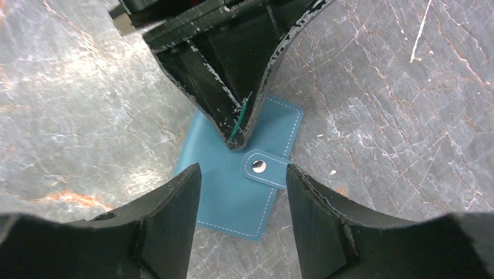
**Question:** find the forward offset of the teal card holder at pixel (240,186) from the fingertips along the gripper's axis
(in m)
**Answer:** 0.006 m

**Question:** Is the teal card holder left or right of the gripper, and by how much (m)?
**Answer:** 0.002 m left

